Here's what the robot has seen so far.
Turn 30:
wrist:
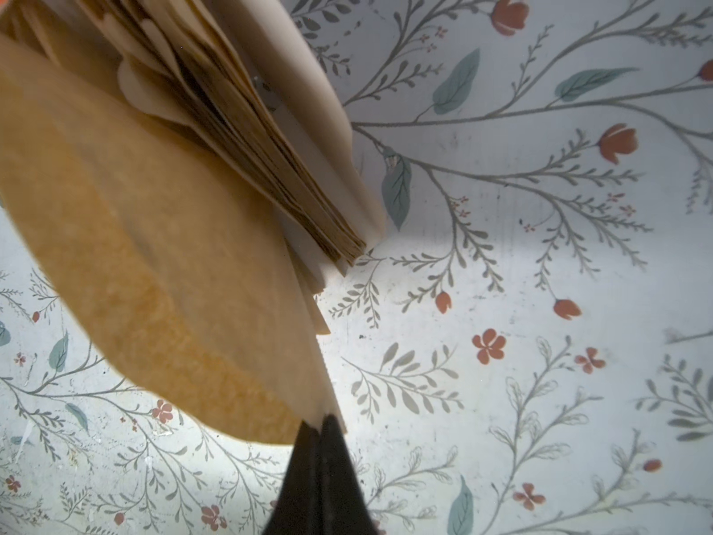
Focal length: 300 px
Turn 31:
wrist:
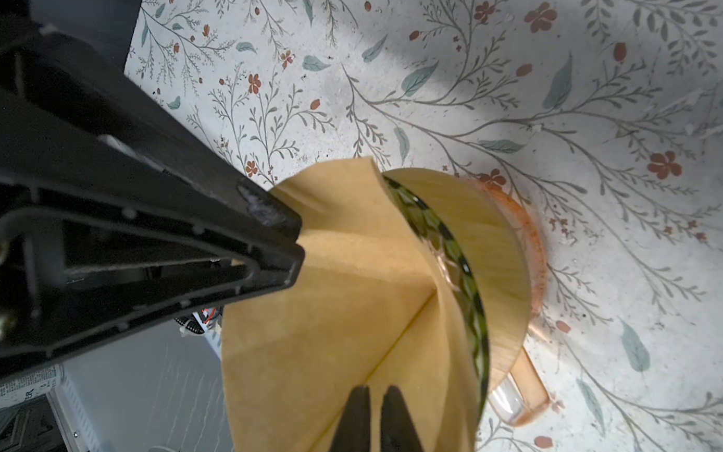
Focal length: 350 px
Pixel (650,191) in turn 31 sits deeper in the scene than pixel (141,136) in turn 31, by 8.6 cm.
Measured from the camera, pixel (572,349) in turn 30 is 16.3 cm away.
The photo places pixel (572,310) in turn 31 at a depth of 20.7 cm.
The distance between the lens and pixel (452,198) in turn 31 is 14.2 cm.
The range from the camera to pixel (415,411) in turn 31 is 10.9 cm.
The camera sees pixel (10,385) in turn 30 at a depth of 20.4 cm.
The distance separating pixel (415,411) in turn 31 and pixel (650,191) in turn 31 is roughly 17.2 cm.
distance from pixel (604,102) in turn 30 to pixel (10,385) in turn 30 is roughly 41.5 cm
